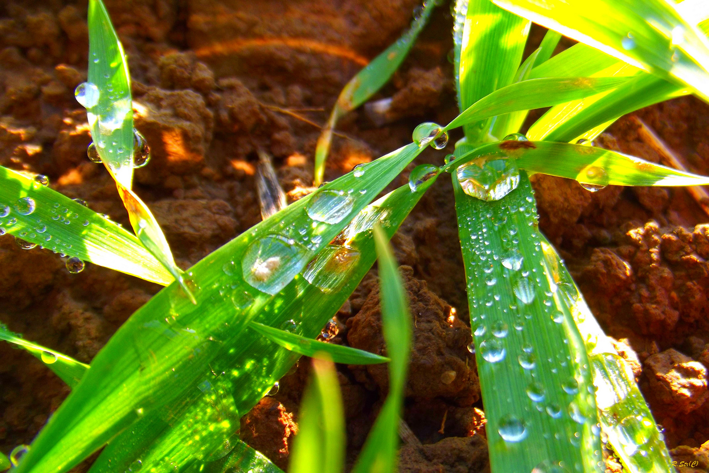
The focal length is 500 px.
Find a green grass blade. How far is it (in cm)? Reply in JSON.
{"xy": [533, 97], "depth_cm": 4.4}
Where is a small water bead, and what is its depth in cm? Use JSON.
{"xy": [489, 178], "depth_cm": 4.6}
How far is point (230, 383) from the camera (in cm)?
3.9
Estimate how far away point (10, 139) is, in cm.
5.7
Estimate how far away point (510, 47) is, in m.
0.050
